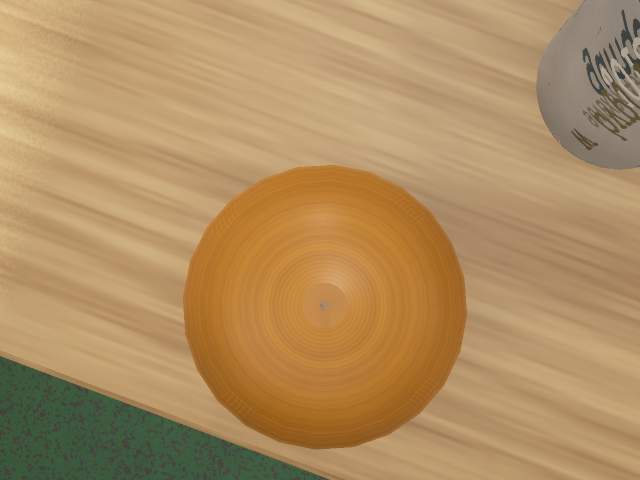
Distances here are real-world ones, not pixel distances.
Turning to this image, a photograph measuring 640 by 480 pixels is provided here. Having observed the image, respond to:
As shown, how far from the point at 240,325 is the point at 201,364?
23 mm

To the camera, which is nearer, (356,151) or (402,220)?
(402,220)

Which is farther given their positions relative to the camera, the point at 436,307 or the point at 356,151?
the point at 356,151

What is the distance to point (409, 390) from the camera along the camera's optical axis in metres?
0.284

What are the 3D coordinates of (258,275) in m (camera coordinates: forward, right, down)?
(0.276, -0.016, 0.009)

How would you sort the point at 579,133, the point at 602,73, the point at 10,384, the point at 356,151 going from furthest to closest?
the point at 10,384
the point at 356,151
the point at 579,133
the point at 602,73

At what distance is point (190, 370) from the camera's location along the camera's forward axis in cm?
34.6

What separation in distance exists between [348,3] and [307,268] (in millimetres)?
116

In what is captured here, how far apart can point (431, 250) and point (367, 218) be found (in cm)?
2.0

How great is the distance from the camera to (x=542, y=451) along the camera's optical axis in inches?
13.52

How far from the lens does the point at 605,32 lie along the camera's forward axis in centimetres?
26.2

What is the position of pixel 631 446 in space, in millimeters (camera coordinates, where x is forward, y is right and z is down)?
(343, 99, 66)

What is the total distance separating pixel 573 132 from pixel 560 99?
1.2 centimetres

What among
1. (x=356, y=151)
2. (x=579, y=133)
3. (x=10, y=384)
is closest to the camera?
(x=579, y=133)

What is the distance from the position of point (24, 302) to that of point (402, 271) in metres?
0.136

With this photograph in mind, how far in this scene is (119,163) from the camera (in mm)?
350

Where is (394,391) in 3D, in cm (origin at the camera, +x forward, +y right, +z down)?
(28.1, 1.9, 3.9)

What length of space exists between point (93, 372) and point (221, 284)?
85mm

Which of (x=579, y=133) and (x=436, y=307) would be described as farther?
(x=579, y=133)

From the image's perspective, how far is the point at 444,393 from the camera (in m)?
0.345

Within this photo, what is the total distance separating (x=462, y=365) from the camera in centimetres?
34.5

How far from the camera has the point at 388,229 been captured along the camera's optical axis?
281mm

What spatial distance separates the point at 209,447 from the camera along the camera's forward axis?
1207 mm
